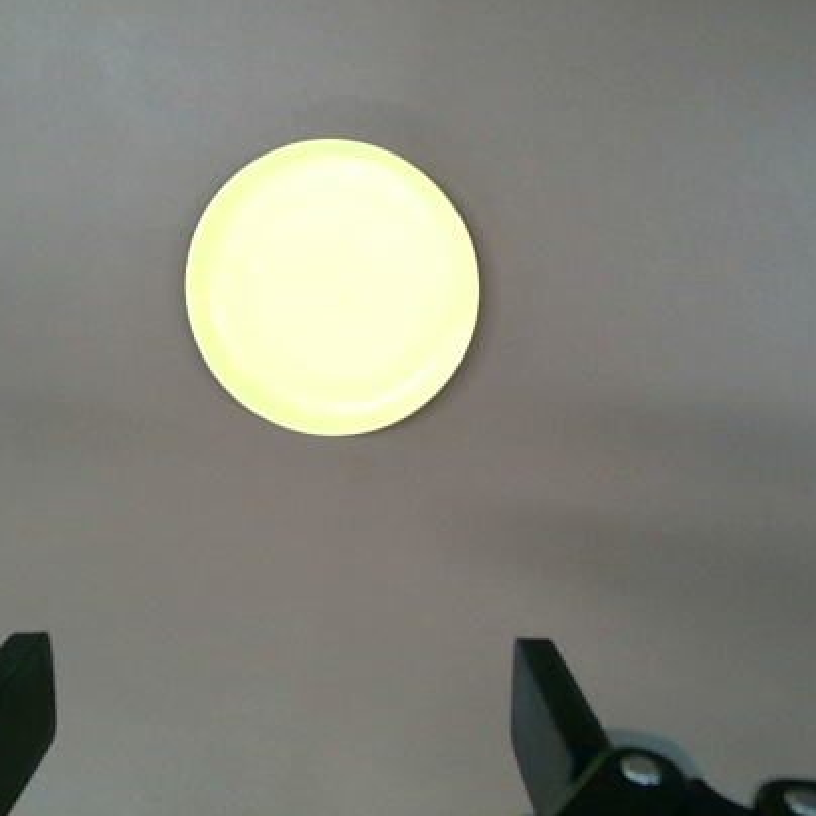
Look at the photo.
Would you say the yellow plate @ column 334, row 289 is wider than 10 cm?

Yes

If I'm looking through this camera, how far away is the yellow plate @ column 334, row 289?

50.3 cm

